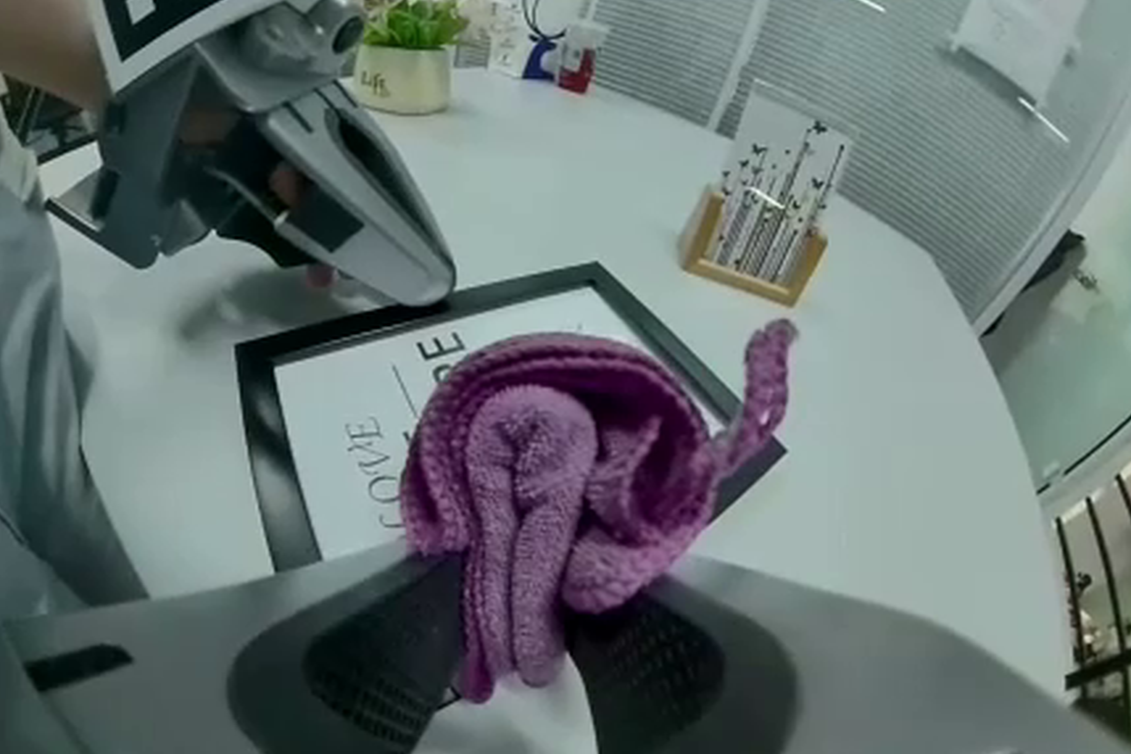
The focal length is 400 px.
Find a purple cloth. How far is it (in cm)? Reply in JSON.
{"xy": [560, 462], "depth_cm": 8.5}
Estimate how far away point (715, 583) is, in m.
0.069
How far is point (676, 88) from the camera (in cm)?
107.6
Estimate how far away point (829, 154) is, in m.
0.226
